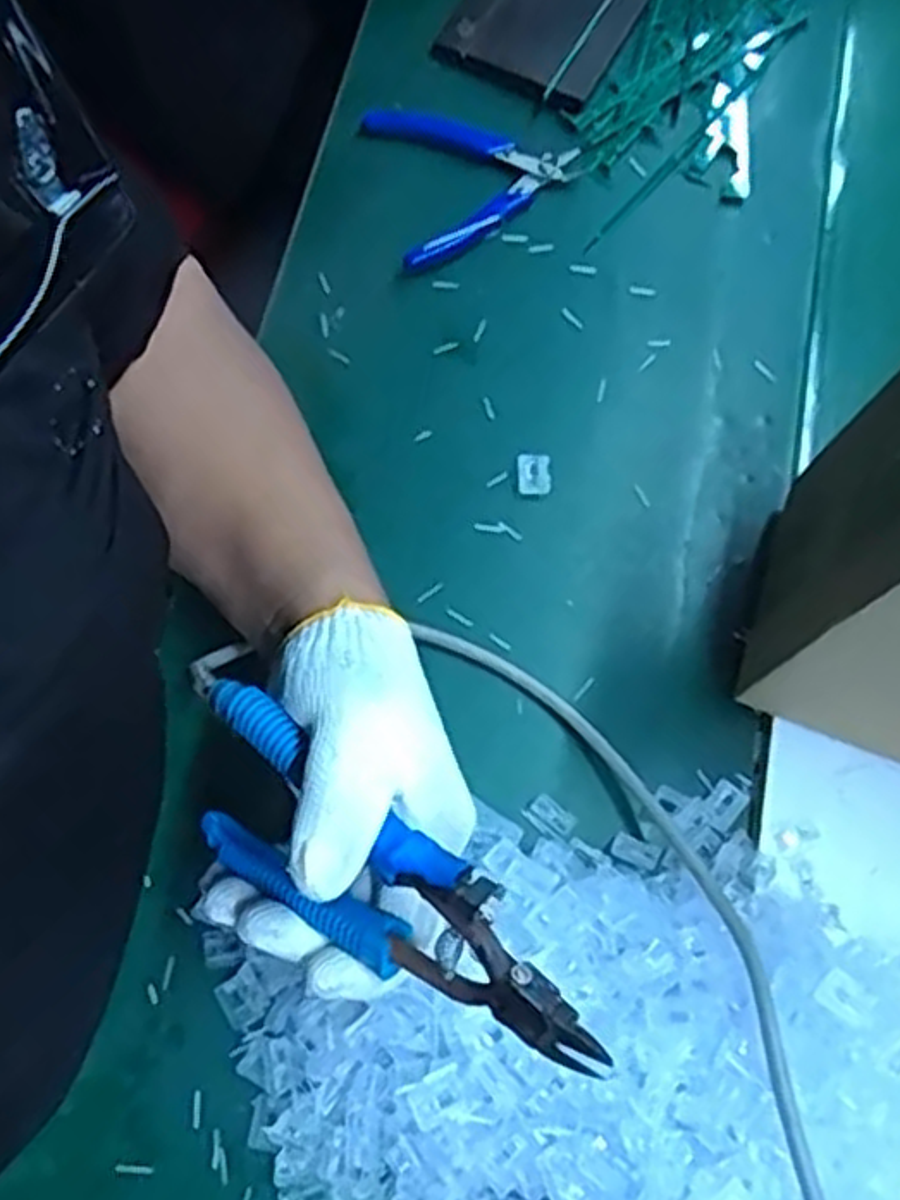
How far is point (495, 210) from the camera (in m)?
0.60
